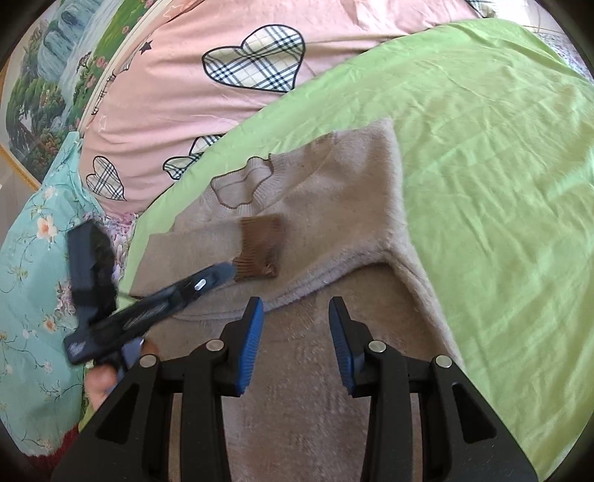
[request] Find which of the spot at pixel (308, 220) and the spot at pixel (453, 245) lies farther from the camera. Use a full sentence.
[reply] Measured from the camera, the farther of the spot at pixel (308, 220) and the spot at pixel (453, 245) is the spot at pixel (308, 220).
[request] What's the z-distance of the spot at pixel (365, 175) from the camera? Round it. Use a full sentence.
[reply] By my estimate, the spot at pixel (365, 175) is 21 cm from the camera.
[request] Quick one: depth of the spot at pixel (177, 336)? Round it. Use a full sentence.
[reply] The z-distance from the camera to the spot at pixel (177, 336) is 28 cm.
